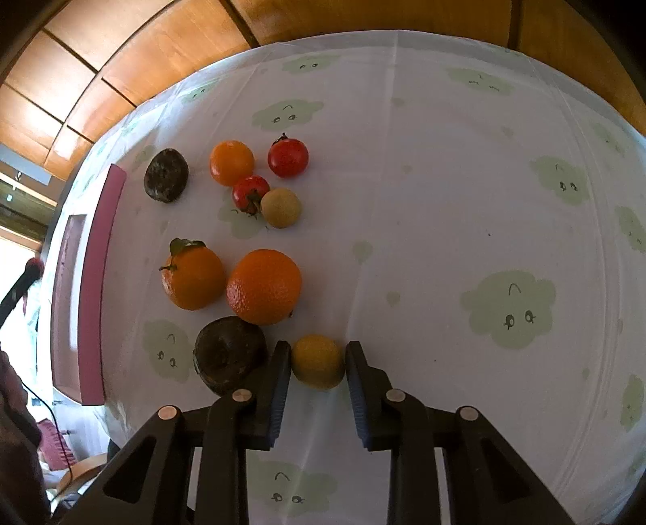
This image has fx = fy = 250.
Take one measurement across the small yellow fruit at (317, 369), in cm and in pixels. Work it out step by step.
Actual size ≈ 2.8 cm
Edges: (317, 334), (317, 389)
Size in pixels = 389 - 334 = 55 px
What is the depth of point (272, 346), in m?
0.140
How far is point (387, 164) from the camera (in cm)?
14.6
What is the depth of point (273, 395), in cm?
8.1
